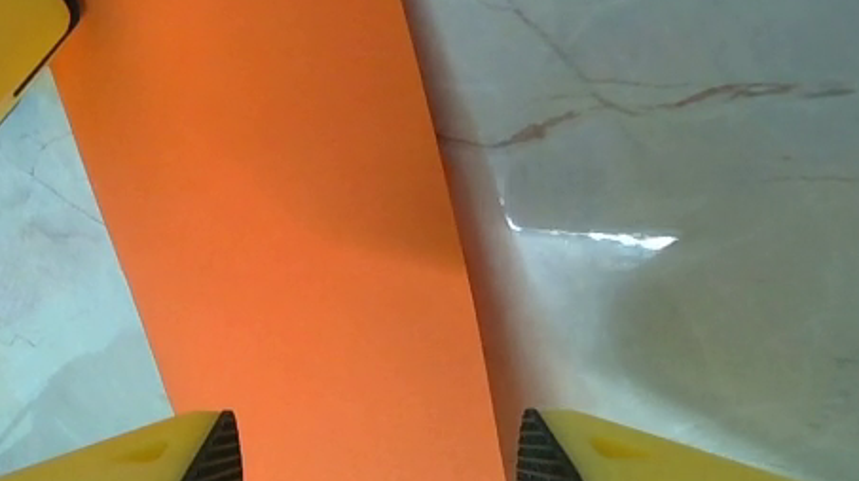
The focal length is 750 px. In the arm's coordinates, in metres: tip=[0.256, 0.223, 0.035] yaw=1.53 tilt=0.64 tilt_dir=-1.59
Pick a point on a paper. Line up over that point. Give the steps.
Paper: pixel (243, 89)
Going straight down, the gripper lands at: (482, 337)
Offset right in the picture: about -0.045 m
Offset up in the picture: about 0.030 m
Picture right, in the arm's axes = (cos(yaw), sin(yaw)) = (cos(1.53), sin(1.53)) = (0.041, 0.999)
Picture up, in the arm's axes = (-sin(yaw), cos(yaw)) = (-0.999, 0.041)
Move = offset right * picture right + offset up * picture up = -0.045 * (0.041, 0.999) + 0.030 * (-0.999, 0.041) = (-0.032, -0.044) m
New position = tip + move = (0.256, 0.223) + (-0.032, -0.044) = (0.224, 0.179) m
Length of the move = sqrt((-0.032)^2 + (-0.044)^2) = 0.054 m
Already lined up (within 0.02 m)? 0.054 >= 0.02, so no
